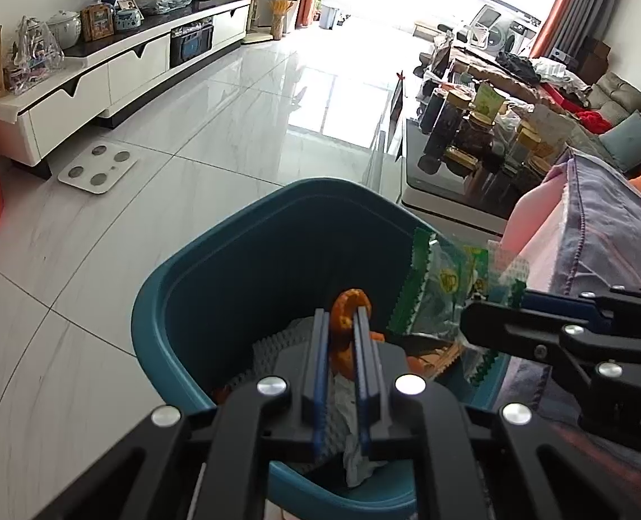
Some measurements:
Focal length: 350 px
what depth is point (204, 132) at
Tell me briefly.
1.45m.
What's the camera's distance to point (248, 46)? Tell me briefly.
Maybe 2.32m.
I need to know which of point (97, 363) and point (276, 408) is farther from the camera. Tell me briefly.
Point (97, 363), by depth.
I'd like the distance from the camera to point (553, 29). Tell me briefly.
Somewhere near 2.27m.
